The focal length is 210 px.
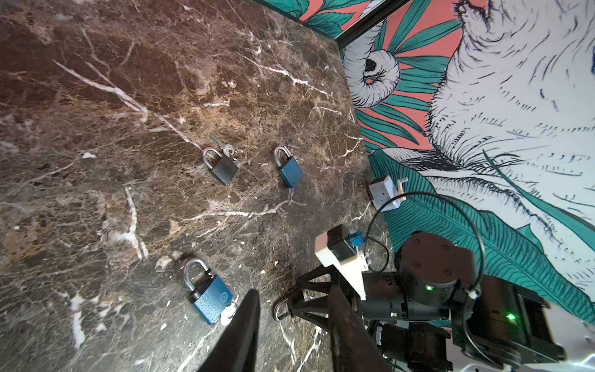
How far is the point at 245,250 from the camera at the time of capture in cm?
30.0

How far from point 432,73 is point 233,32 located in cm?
54.8

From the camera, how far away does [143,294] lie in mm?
210

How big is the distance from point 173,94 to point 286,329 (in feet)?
1.168

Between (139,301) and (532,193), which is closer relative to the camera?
(139,301)

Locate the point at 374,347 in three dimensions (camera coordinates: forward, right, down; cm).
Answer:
(6.2, 2.5, 4.7)

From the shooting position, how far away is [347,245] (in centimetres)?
25.5

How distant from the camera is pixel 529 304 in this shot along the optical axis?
0.245 meters

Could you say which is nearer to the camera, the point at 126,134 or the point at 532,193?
the point at 126,134

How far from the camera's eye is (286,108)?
1.393 feet

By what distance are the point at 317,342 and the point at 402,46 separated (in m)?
0.743

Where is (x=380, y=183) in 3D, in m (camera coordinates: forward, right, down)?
(0.594, 0.253, 0.010)

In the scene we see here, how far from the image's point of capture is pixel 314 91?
1.689 feet

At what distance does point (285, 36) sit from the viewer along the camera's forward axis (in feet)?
1.532

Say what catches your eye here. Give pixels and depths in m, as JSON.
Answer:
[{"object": "loose key", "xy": [225, 149], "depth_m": 0.304}]

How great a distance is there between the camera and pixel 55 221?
0.581 feet

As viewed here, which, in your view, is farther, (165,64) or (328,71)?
(328,71)

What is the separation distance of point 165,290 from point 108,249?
67mm
